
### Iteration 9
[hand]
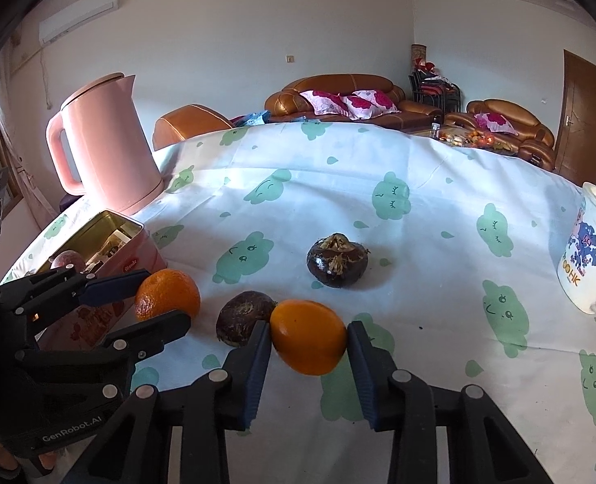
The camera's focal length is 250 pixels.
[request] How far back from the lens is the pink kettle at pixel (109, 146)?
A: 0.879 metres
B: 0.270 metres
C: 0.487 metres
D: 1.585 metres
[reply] B: 0.270 metres
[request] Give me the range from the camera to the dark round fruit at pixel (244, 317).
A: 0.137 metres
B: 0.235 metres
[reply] A: 0.137 metres
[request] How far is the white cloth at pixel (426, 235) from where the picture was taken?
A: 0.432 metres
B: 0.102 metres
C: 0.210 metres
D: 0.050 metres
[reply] C: 0.210 metres
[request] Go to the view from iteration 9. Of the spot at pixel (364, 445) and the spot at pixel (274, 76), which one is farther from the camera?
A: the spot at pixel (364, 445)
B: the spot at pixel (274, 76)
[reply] B: the spot at pixel (274, 76)

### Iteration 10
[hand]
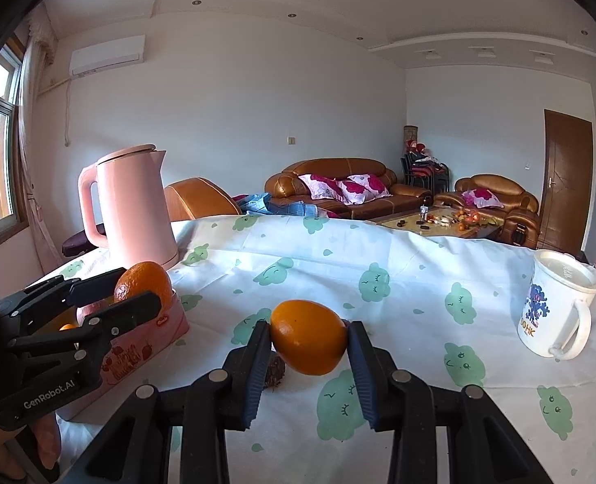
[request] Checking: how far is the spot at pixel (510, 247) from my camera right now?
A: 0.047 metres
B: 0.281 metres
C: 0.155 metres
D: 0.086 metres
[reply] B: 0.281 metres
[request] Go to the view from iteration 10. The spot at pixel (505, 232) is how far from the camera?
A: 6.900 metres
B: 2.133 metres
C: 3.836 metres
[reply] B: 2.133 metres
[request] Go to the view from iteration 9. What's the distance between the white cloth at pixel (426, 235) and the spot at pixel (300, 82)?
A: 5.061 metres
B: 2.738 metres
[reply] B: 2.738 metres
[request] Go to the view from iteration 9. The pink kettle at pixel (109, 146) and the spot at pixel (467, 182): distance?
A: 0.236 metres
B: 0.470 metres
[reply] B: 0.470 metres
